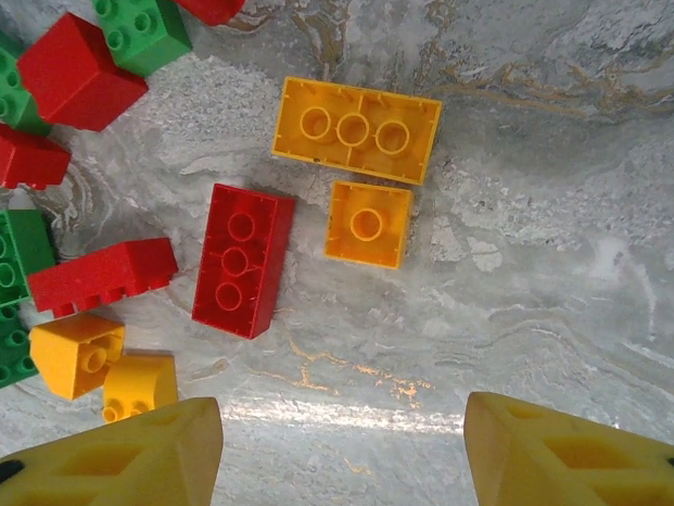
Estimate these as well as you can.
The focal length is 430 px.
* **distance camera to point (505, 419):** 0.08 m
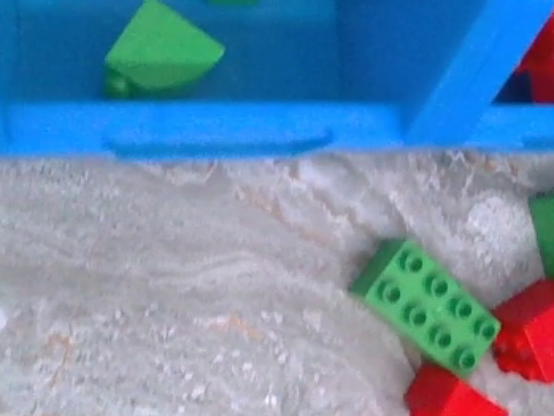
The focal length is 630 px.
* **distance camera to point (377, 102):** 0.24 m
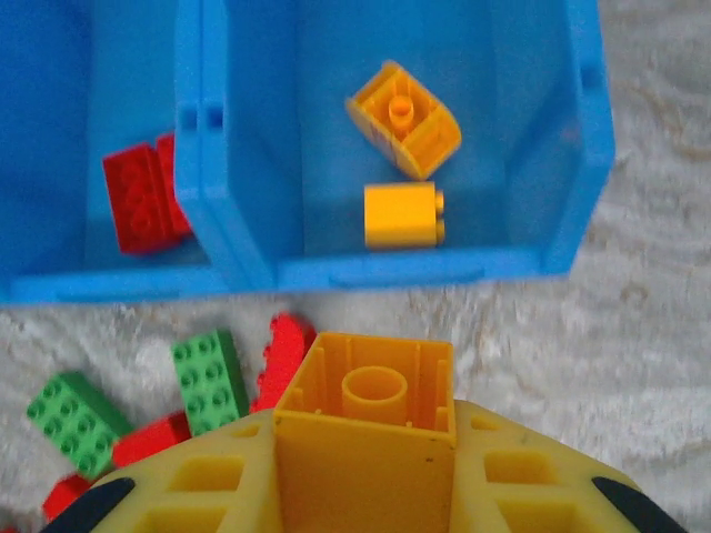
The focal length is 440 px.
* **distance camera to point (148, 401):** 0.28 m
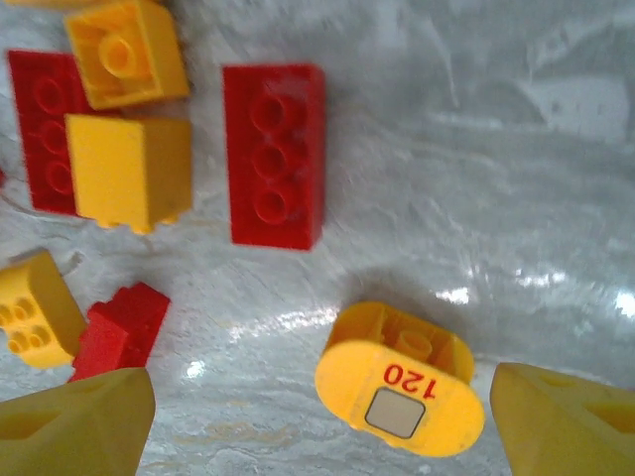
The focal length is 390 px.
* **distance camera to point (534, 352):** 0.16 m
